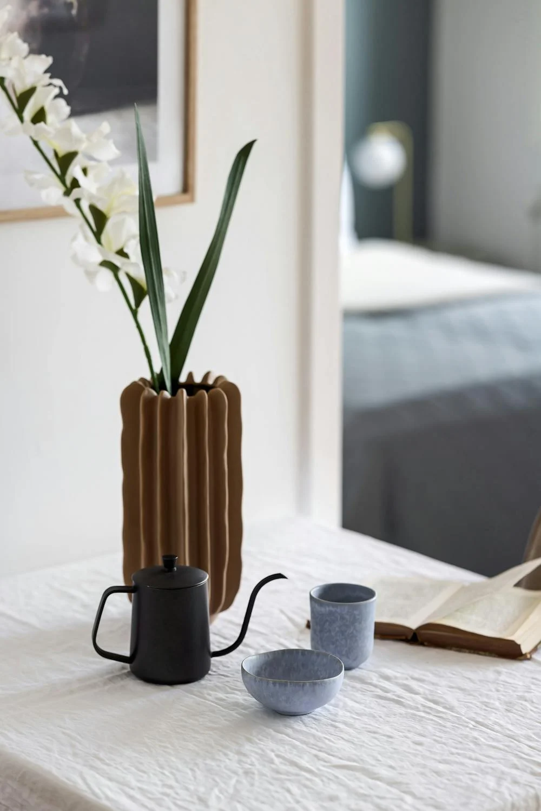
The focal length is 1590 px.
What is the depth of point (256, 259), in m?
2.36
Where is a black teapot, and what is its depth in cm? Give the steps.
Location: (171, 623)
Endpoints: (126, 663), (283, 574)
Apparent size = sqrt((283 - 126)^2 + (663 - 574)^2) = 180 px
Physical size: about 19.9 cm
Depth = focal length * physical size / apparent size = 1590 * 19.9 / 180 = 175.8 cm
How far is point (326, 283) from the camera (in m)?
2.46
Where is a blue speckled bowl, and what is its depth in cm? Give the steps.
Location: (292, 679)
Endpoints: (243, 679), (343, 679)
Apparent size = 343 - 243 = 100 px
Physical size: about 10.7 cm
Depth = focal length * physical size / apparent size = 1590 * 10.7 / 100 = 170.1 cm
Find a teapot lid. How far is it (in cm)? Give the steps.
Location: (170, 575)
Endpoints: (132, 576), (208, 575)
Apparent size = sqrt((208 - 132)^2 + (576 - 575)^2) = 76 px
Physical size: about 8.3 cm
Depth = focal length * physical size / apparent size = 1590 * 8.3 / 76 = 173.6 cm
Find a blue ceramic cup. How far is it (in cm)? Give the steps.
Location: (343, 621)
Endpoints: (334, 583), (353, 667)
Apparent size = sqrt((353 - 334)^2 + (667 - 583)^2) = 86 px
Physical size: about 9.8 cm
Depth = focal length * physical size / apparent size = 1590 * 9.8 / 86 = 181.2 cm
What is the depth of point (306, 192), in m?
2.41
